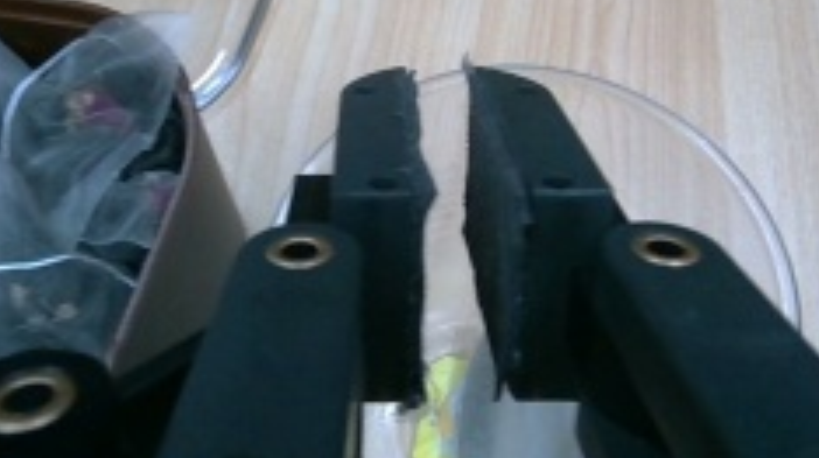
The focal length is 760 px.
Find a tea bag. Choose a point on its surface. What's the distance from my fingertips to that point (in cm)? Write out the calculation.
Where the fingertips would meet: at (456, 167), depth ≈ 11.2 cm
Tea bag: at (92, 103), depth ≈ 16.1 cm
Forward = object depth - fingertip depth = 16.1 - 11.2 = 4.9 cm
Right of the fingertips ≈ -7.3 cm
Down from the fingertips ≈ -1.3 cm
Total distance = √(forward² + right² + down²) = √(4.9² + (-7.3)² + (-1.3)²) = 8.9 cm
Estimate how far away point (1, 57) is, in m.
0.160
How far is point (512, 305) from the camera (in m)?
0.088
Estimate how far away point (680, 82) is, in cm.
23.7
